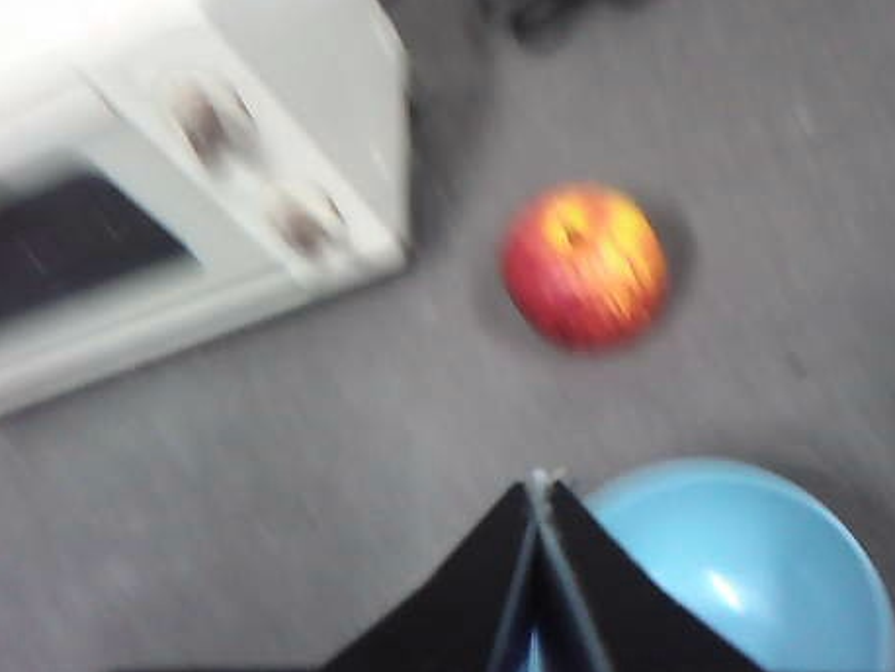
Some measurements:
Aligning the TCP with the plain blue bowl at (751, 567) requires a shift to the right.
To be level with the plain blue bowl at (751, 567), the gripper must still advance 0.161 m.
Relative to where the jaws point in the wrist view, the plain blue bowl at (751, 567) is 0.129 m down.
